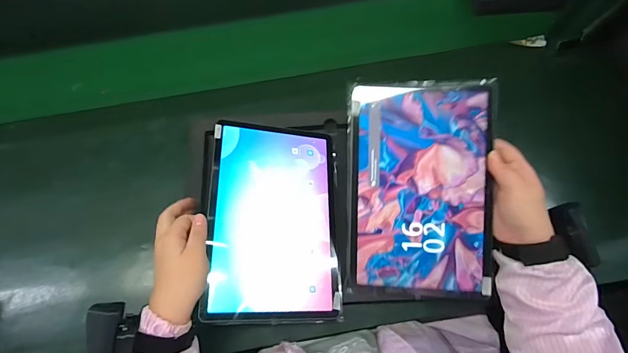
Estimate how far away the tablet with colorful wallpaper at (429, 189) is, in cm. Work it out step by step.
Opposite edges: (418, 86), (418, 296)
Actual size ≈ 25.6 cm
Apparent size = 296 − 86 = 210 px
Focal length ≈ 350 px
Distance = focal length × actual size / apparent size = 350 × 25.6 / 210 = 42.7 cm
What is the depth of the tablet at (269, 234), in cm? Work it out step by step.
Opposite edges: (267, 125), (267, 323)
Actual size ≈ 25.7 cm
Apparent size = 323 − 125 = 198 px
Distance = focal length × actual size / apparent size = 350 × 25.7 / 198 = 45.4 cm
